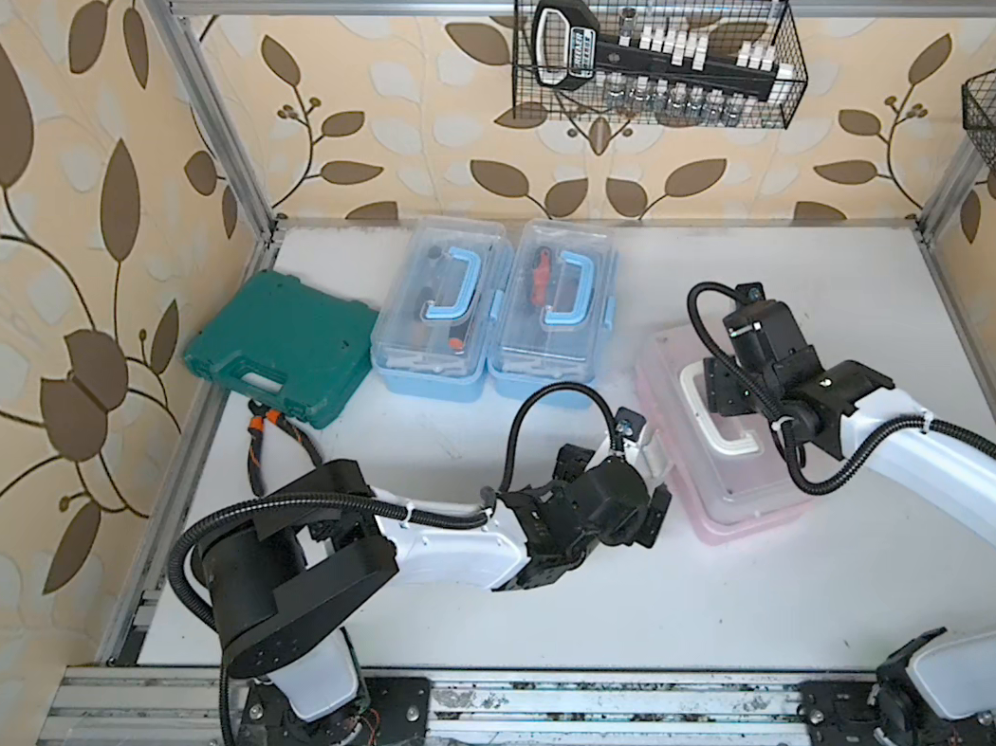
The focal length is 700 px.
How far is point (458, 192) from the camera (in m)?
1.216
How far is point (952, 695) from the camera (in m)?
0.606
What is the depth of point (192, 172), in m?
1.038
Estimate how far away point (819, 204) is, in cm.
123.8
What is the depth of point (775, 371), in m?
0.659
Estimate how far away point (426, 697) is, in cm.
76.4
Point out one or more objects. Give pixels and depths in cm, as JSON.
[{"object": "black socket set holder", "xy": [568, 46], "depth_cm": 87.1}, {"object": "orange screwdriver far box", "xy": [540, 278], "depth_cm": 105.0}, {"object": "green tool case", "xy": [311, 346], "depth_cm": 100.3}]
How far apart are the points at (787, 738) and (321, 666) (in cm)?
50.1
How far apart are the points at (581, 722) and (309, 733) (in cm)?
28.8
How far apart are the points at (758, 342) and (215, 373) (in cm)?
74.7
